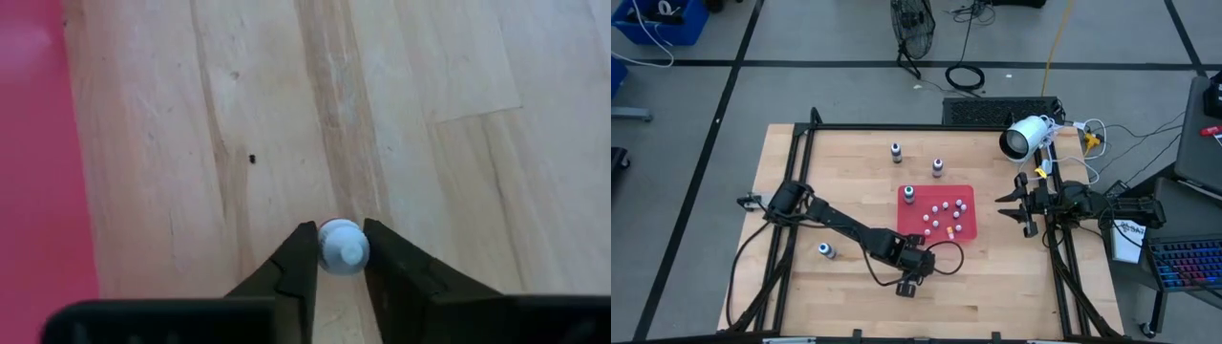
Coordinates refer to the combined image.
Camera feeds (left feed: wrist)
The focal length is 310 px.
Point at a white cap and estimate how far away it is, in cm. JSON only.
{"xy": [342, 245], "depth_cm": 8.9}
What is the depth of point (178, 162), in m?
0.14
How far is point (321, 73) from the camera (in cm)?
14.3
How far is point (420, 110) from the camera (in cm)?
14.3
